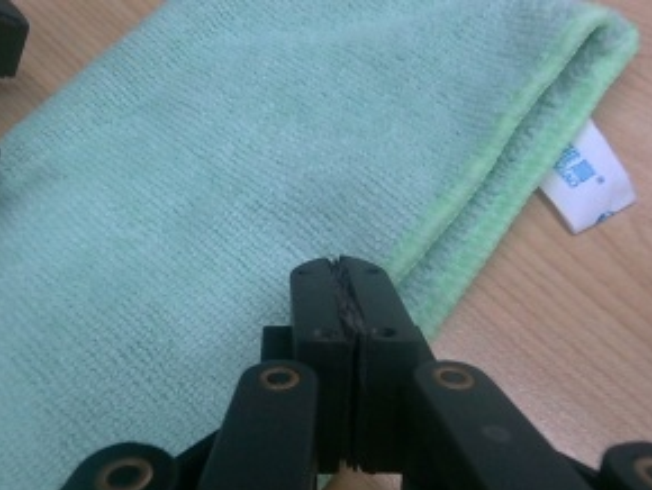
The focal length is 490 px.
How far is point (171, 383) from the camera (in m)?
0.097
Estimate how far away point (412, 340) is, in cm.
7.2
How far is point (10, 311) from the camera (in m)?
0.107
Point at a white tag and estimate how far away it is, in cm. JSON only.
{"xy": [585, 185], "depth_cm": 12.9}
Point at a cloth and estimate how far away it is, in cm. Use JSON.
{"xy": [284, 133], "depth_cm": 12.4}
